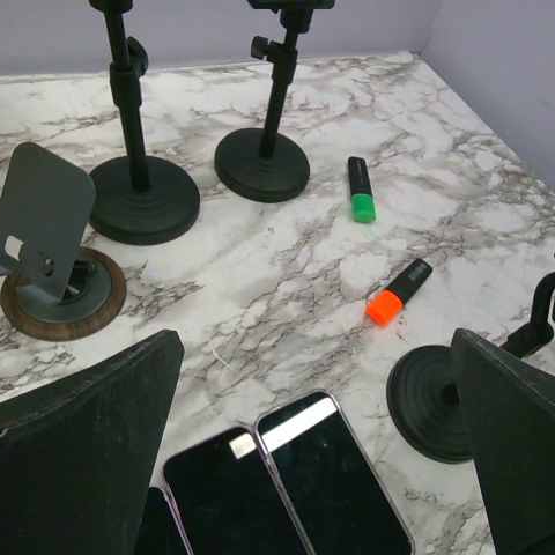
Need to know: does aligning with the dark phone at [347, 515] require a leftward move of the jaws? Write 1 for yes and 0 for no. 0
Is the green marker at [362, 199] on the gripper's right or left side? Right
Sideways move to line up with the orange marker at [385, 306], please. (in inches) 2.2 inches to the right
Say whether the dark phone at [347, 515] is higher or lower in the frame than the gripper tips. Lower
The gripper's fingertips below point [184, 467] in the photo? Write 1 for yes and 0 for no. 0
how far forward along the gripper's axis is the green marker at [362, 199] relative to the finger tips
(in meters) 0.341 meters
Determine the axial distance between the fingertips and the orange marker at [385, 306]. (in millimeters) 196 millimeters
